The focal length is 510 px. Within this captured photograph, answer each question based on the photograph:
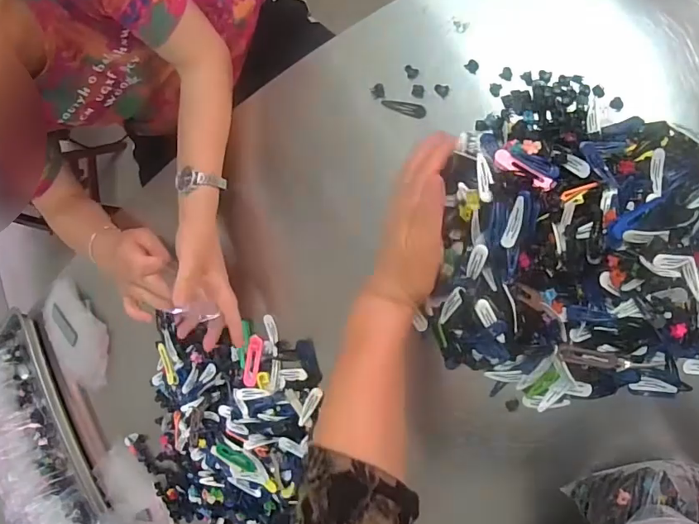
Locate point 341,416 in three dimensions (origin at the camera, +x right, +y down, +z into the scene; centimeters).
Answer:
(-0.9, 12.3, 40.0)

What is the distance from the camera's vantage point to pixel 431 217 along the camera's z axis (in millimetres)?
402

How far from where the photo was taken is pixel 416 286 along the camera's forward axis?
16.10 inches

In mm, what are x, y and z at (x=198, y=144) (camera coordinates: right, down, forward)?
(-180, -136, 568)

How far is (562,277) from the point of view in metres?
0.42

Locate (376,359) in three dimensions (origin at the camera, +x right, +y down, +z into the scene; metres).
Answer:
(0.021, 0.077, 0.404)

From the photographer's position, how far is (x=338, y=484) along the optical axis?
1.198ft

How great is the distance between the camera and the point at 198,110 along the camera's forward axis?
1.869ft

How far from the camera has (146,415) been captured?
76.2 cm

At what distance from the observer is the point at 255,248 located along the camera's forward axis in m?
0.61

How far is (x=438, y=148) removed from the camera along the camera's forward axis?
0.44 metres

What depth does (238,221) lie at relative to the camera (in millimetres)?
624

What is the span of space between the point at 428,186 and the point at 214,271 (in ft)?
0.85
